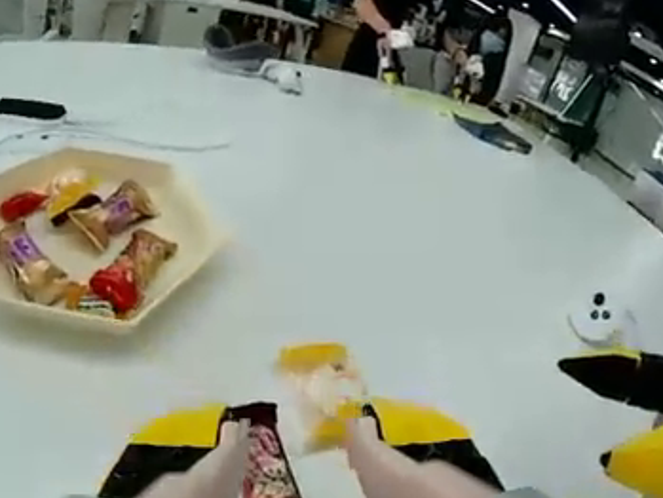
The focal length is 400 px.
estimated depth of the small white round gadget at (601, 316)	37.9 centimetres
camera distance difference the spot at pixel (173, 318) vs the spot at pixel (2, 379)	8.8 centimetres
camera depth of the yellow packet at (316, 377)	23.3 centimetres
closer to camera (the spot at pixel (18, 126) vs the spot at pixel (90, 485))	the spot at pixel (90, 485)
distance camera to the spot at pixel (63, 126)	39.3 centimetres
